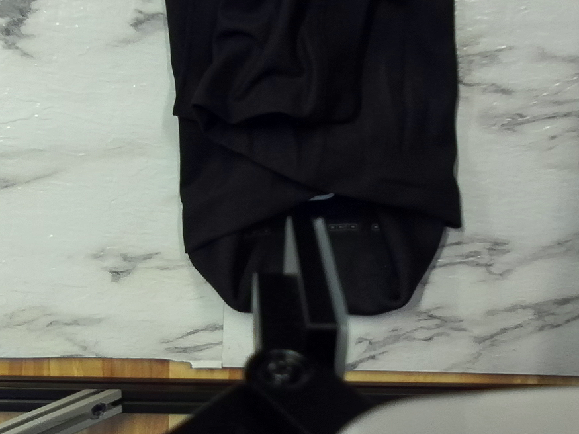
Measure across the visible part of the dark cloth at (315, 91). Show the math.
True span: about 18.5 cm
Edges: (176, 96), (455, 86)
Apparent span = sqrt((455 - 176)^2 + (96 - 86)^2) = 279 px
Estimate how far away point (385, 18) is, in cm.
45.1
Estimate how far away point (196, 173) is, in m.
0.479
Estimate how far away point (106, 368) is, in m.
0.527
